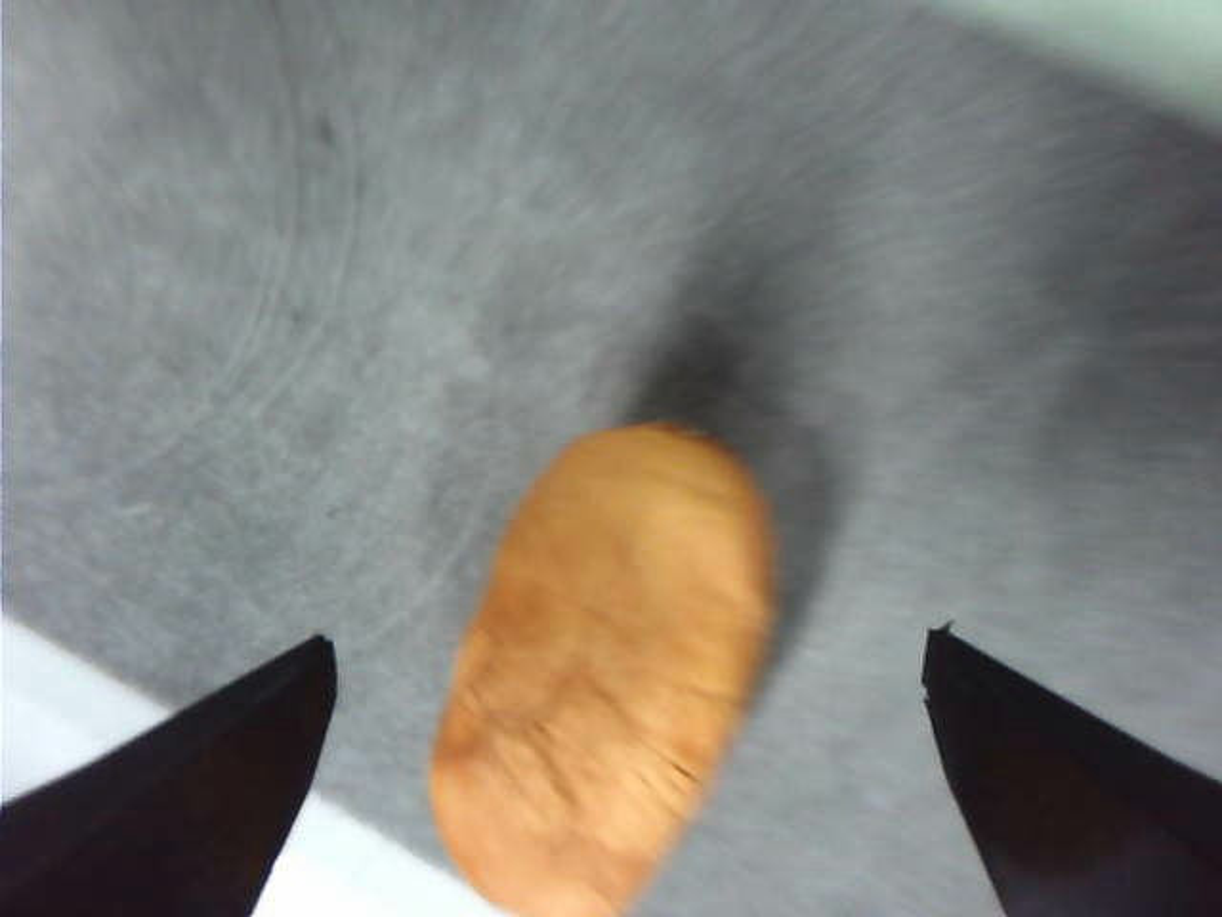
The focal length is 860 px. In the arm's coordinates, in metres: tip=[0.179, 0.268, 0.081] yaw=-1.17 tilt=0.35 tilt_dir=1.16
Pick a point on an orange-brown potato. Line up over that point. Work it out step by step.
Orange-brown potato: pixel (617, 639)
Where the gripper would land: (654, 631)
Offset right in the image ≈ -0.006 m
Offset up in the image ≈ -0.002 m
Image right, in the arm's axes = (cos(yaw), sin(yaw)) = (cos(-1.17), sin(-1.17)) = (0.390, -0.921)
Image up, in the arm's axes = (-sin(yaw), cos(yaw)) = (0.921, 0.390)
Move = offset right × image right + offset up × image up = -0.006 × (0.390, -0.921) + (-0.002) × (0.921, 0.390) = (-0.004, 0.005) m
Goal = tip + move = (0.179, 0.268) + (-0.004, 0.005) = (0.175, 0.273) m
Length of the move = √((-0.004)² + 0.005²) = 0.006 m
Lined up to begin with (within 0.02 m)? 0.006 < 0.02, so yes
